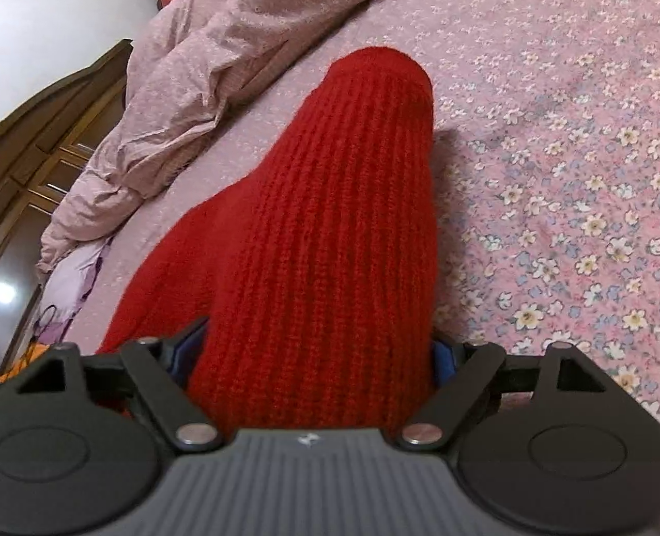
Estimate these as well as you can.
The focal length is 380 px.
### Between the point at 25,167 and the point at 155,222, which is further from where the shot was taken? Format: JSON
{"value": "point at 25,167"}

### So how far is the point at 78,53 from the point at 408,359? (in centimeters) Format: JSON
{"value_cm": 229.3}

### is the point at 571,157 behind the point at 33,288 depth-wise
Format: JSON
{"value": false}

